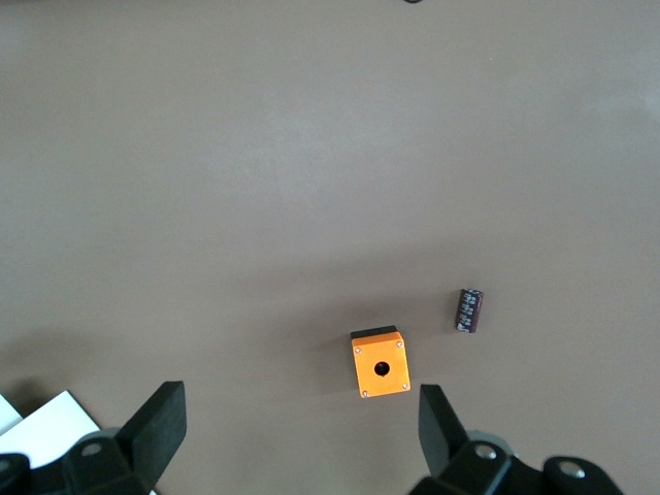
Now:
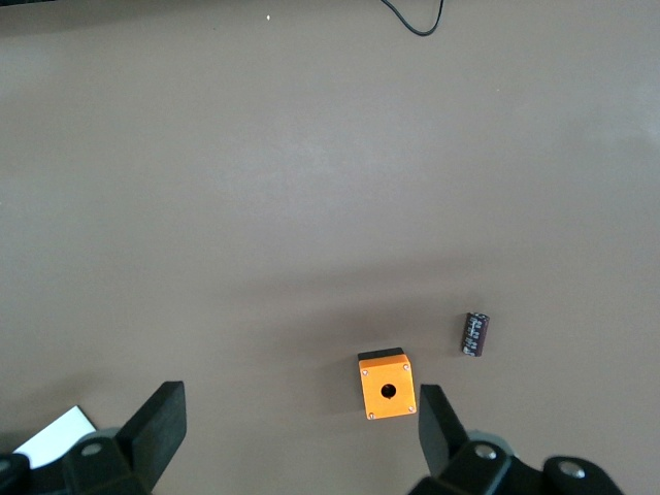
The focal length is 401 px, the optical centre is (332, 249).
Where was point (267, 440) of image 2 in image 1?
[261, 421]
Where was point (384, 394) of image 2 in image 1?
[377, 372]
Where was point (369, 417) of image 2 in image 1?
[363, 395]
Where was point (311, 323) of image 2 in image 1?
[303, 302]
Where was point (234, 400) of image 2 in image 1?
[227, 381]
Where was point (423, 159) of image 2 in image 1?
[414, 132]
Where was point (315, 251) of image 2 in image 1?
[305, 228]
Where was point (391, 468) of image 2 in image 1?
[386, 446]
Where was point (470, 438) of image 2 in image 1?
on the gripper
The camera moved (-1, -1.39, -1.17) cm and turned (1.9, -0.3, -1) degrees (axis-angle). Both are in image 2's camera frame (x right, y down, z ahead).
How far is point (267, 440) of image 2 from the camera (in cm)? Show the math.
Same point in image 1: (261, 421)
Lens distortion: small
Without the rotation = (261, 421) rotated by (-1.9, 0.3, 1) degrees = (259, 436)
Disparity in x = 259 - 267 = -8 px, too small to triangulate
Depth ≈ 64.4 cm
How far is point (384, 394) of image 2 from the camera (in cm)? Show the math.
Same point in image 1: (377, 372)
Lens distortion: small
Without the rotation = (377, 372) rotated by (-1.9, 0.3, 1) degrees = (377, 388)
Disparity in x = 377 - 384 = -7 px, too small to triangulate
Depth ≈ 57.8 cm
